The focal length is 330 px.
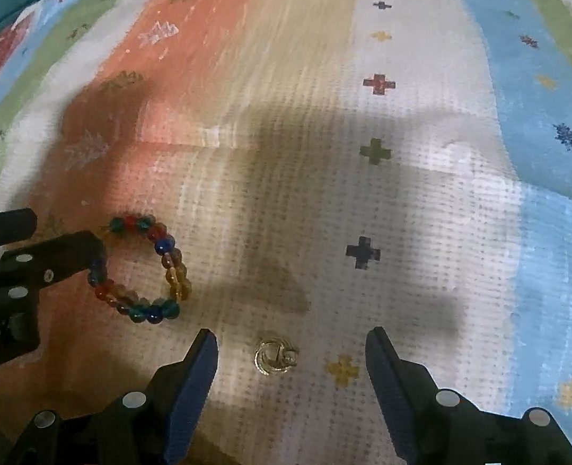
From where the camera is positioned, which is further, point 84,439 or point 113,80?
point 113,80

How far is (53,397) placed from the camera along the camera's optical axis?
13.7 cm

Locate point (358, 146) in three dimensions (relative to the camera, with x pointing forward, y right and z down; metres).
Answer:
(0.173, 0.039, -0.048)

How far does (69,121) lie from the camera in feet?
0.680

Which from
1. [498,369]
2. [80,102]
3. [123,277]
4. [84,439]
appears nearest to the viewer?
[84,439]

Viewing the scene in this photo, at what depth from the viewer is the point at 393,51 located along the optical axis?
0.200 m

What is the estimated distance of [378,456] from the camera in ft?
0.387

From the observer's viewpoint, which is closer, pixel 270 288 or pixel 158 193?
pixel 270 288

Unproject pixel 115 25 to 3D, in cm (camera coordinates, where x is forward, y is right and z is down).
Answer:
(25.5, -17.8, -21.9)

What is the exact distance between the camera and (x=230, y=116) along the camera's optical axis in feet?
0.625

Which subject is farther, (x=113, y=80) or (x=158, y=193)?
(x=113, y=80)

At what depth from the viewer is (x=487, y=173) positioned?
156 mm

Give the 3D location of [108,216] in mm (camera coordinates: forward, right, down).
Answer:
(176, -107, -12)

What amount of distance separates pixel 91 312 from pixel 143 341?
0.128ft

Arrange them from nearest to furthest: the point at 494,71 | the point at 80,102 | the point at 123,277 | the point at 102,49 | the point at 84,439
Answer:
the point at 84,439, the point at 123,277, the point at 494,71, the point at 80,102, the point at 102,49

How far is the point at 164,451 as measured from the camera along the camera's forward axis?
0.198ft

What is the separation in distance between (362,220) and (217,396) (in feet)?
0.364

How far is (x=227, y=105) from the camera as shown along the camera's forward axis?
19.5 centimetres

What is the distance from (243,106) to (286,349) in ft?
0.473

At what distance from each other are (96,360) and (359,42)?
0.268 metres

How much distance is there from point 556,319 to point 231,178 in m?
0.198

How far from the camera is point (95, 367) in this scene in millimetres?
145

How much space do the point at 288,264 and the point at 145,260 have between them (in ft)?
0.255
